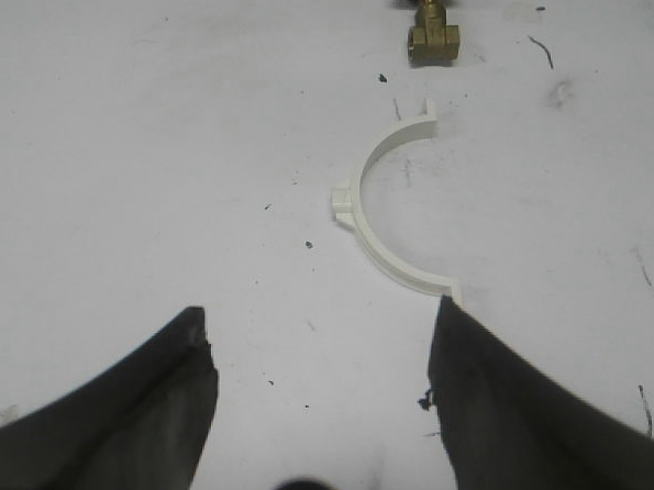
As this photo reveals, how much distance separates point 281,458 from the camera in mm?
286

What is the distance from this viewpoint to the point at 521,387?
8.5cm

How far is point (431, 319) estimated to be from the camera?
12.50 inches

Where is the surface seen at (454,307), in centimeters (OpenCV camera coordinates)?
(2.8, 1.4, 12.0)

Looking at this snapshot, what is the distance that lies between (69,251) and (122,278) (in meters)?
0.04

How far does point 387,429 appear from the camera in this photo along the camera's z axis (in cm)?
29.3

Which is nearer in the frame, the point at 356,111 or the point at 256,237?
the point at 256,237

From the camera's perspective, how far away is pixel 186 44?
397 millimetres

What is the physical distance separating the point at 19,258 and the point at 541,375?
1.062 feet

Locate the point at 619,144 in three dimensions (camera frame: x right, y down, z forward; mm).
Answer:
(200, -69, 369)

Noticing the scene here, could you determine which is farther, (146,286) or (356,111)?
(356,111)

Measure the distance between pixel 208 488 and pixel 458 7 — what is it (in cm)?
37.7

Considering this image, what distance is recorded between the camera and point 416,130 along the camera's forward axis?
1.178ft

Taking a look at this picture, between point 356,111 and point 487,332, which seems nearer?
point 487,332

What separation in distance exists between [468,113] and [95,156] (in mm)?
256

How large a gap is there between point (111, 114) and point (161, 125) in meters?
0.04

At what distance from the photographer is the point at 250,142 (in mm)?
364

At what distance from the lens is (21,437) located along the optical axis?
70mm

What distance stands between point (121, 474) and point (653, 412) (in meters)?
0.31

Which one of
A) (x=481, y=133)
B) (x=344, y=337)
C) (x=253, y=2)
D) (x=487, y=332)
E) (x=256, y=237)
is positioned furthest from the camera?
(x=253, y=2)

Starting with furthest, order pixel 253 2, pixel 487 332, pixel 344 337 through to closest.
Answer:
1. pixel 253 2
2. pixel 344 337
3. pixel 487 332

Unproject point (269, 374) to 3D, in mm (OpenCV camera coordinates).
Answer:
(-32, 72, 303)

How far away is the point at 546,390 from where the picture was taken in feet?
0.28
